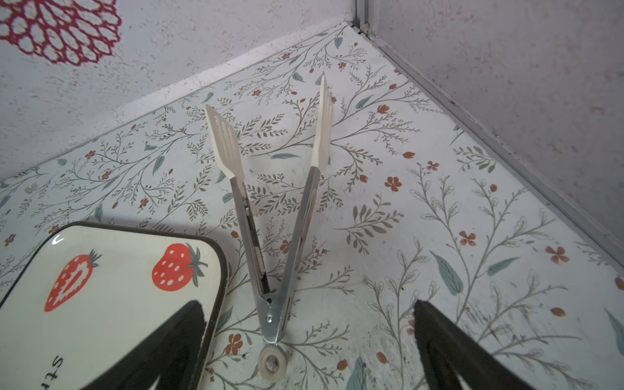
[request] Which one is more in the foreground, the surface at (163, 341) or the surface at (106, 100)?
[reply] surface at (163, 341)
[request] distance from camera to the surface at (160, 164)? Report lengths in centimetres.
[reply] 32.2
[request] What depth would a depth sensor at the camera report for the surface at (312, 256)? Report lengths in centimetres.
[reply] 21.4
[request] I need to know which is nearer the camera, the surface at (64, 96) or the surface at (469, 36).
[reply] surface at (469, 36)
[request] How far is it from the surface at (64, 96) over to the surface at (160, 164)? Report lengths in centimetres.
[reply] 23.2
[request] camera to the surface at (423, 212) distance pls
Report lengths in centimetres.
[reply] 21.2
